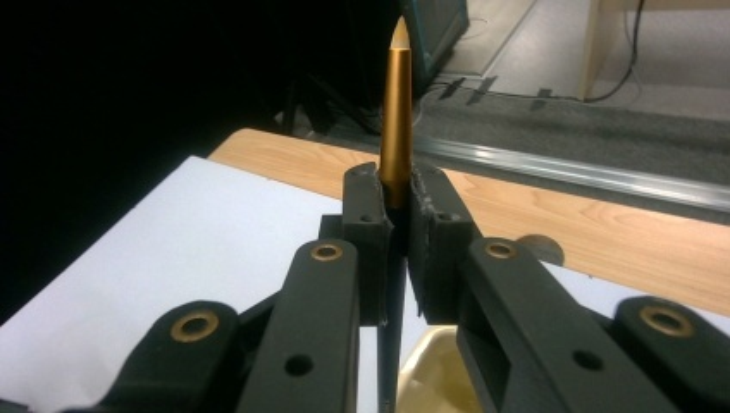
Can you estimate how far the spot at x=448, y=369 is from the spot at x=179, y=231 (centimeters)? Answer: 41.0
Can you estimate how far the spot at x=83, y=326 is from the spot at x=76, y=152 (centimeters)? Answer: 64.3
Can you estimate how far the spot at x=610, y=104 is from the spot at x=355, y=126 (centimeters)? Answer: 101.7
